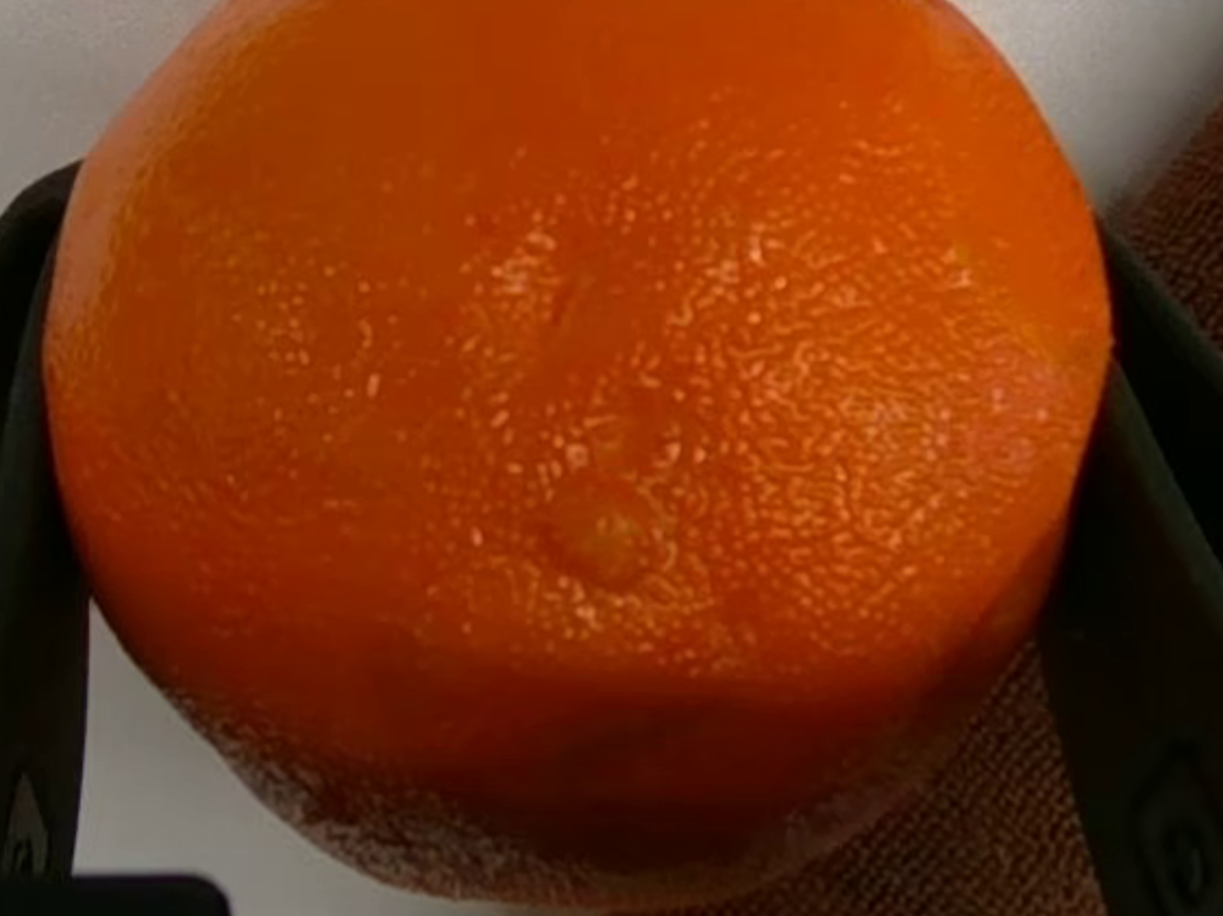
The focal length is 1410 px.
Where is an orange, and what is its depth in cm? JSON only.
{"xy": [582, 301], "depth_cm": 7.4}
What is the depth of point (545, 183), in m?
0.075
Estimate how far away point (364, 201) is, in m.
0.076
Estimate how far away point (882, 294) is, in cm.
7.6
